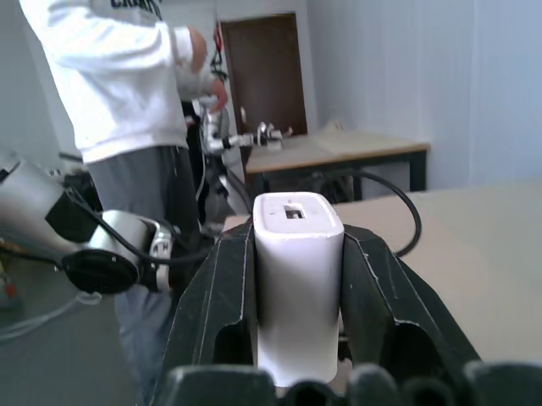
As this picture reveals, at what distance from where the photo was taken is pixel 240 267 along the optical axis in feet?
0.23

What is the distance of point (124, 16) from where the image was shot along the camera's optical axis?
93.7 cm

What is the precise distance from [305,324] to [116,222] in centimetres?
28.9

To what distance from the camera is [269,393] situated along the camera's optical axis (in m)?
0.05

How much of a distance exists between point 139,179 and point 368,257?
94.0 centimetres

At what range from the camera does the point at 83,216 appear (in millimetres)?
316

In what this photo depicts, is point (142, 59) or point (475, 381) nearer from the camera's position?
point (475, 381)

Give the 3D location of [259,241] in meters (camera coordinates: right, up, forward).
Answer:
(-0.002, -0.009, 0.082)

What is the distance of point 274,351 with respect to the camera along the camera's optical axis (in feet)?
0.30

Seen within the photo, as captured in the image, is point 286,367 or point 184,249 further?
point 184,249

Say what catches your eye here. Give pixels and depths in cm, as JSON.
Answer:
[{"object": "white charger", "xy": [299, 279], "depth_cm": 8.3}]

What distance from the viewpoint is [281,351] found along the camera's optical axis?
3.65 inches

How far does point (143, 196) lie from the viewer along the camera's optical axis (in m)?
0.94

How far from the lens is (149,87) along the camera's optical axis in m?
0.92

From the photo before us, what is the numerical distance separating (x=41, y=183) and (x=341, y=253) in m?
0.31

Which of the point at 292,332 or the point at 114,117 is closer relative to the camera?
the point at 292,332

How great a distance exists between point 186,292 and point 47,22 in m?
0.96

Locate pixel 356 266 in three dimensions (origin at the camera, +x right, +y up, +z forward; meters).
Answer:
(0.021, -0.014, 0.076)
